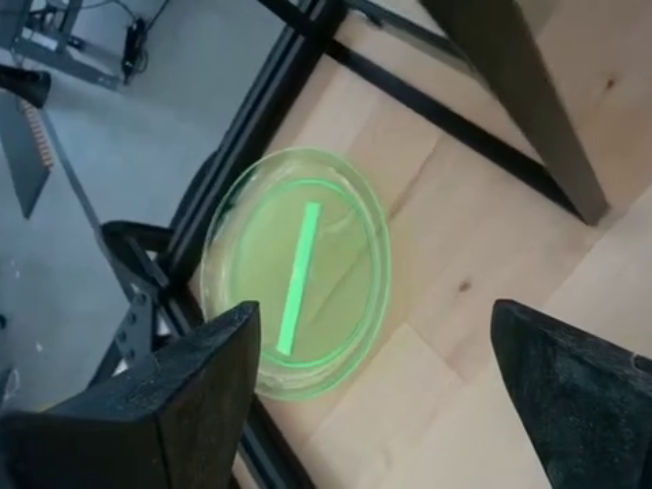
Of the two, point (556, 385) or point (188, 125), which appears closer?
point (556, 385)

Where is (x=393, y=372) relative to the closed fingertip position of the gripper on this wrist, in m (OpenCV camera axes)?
(0.021, 0.046, 0.117)

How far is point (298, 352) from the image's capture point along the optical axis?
0.876ft

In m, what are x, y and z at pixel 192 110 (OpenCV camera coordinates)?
(-0.563, -0.565, 1.883)

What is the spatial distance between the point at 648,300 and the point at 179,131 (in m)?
1.973

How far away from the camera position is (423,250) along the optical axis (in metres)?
0.225

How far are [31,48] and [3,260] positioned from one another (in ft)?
4.894

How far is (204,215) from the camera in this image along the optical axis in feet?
1.079

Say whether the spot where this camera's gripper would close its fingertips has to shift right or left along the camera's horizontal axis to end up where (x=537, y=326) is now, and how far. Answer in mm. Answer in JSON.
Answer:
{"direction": "right", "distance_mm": 28}

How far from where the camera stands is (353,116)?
10.46 inches

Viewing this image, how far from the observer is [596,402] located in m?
0.069

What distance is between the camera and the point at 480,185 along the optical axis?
0.211 meters

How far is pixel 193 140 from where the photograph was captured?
1.848m

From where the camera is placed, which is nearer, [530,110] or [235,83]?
[530,110]

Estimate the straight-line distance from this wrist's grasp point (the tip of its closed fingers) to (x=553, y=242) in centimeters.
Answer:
11.8

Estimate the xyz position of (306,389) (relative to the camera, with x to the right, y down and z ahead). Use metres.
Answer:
(-0.011, 0.085, 0.260)

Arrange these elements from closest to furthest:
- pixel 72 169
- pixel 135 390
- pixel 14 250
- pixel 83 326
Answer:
pixel 135 390, pixel 83 326, pixel 72 169, pixel 14 250

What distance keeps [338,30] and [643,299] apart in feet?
0.749

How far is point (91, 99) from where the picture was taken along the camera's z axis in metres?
2.484

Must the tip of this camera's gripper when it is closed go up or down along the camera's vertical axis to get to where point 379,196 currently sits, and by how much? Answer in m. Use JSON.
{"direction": "up", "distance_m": 0.047}

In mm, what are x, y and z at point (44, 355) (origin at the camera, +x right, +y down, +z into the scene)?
(-1505, 593, 2384)

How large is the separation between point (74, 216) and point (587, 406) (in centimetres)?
270.9

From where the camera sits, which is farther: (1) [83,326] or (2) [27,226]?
(2) [27,226]

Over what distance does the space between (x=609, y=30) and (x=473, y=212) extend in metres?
0.096

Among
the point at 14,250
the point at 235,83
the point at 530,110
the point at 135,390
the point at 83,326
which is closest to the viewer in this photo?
the point at 135,390

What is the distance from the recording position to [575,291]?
0.590 ft

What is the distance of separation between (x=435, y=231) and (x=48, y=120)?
3.238m
